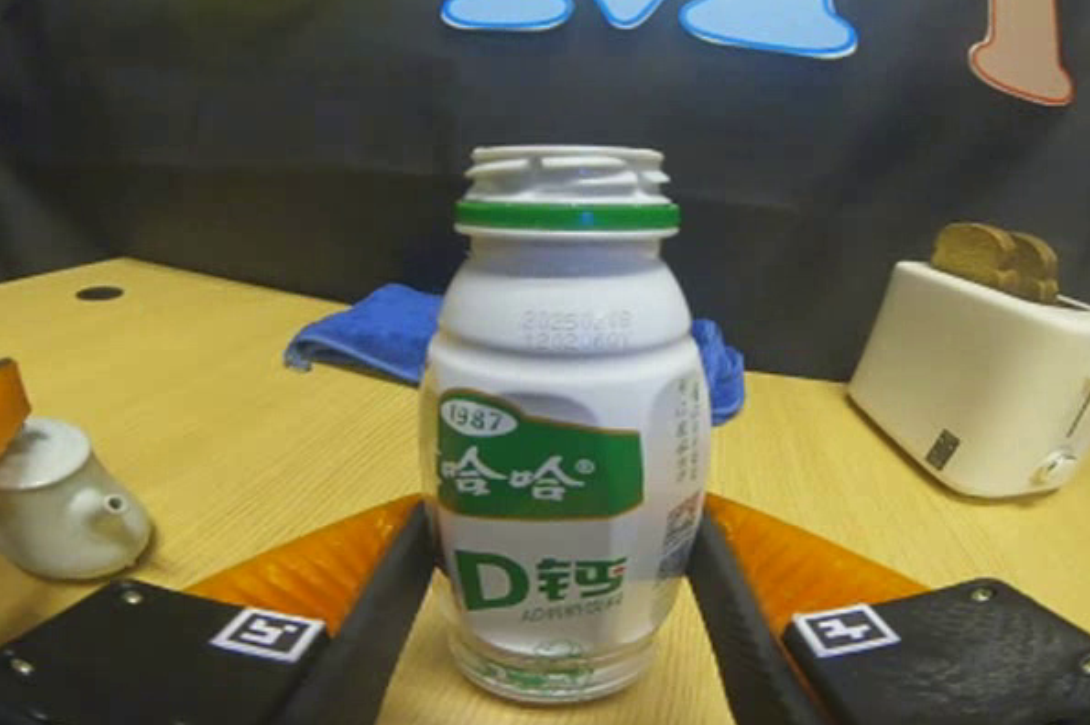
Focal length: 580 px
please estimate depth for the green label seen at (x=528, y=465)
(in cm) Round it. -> Somewhere near 10 cm.
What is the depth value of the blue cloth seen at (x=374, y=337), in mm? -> Somewhere near 451 mm.
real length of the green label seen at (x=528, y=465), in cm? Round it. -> I'd guess 4 cm.
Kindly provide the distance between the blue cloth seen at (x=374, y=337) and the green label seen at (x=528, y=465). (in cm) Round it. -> They're about 38 cm apart.
